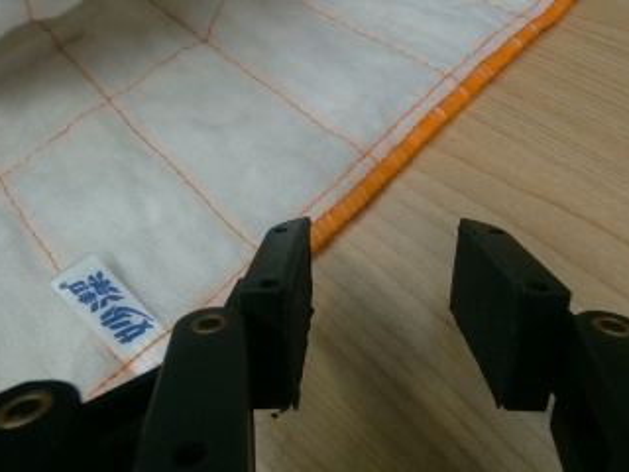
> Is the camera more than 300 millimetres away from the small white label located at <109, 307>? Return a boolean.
False
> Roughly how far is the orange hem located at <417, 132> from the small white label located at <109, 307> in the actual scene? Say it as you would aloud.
One hundred eleven millimetres
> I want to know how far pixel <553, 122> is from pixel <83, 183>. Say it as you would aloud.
One hundred sixty-one millimetres
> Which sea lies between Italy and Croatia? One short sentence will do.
The Adriatic Sea lies between Italy and Croatia.
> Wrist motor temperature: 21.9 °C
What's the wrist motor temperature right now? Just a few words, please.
21.9 °C
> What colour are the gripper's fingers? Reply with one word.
Black
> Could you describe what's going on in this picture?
A two-fingered gripper is open above a table, with a pale stitched cloth lying to the left. The cloth has a thick coloured edge and a small tag with blue writing near one corner.
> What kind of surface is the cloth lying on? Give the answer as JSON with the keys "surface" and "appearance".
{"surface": "tabletop", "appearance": "light wood grain"}
